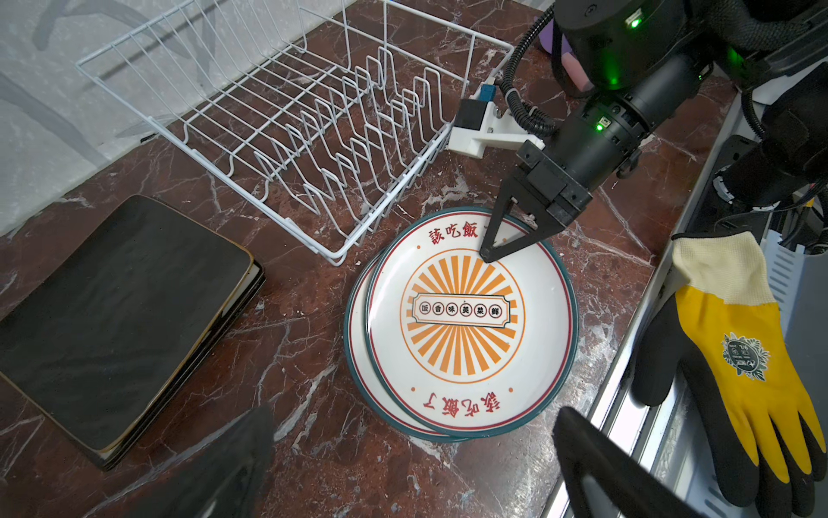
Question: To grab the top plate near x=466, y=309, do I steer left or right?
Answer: right

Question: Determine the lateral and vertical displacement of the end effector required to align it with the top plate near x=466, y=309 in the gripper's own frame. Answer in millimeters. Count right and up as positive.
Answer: (57, -88)

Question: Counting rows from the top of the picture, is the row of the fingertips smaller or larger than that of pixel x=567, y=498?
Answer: smaller

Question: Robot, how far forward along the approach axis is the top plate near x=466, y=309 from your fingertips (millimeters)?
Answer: 180

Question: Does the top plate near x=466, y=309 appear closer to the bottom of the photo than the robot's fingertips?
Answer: no

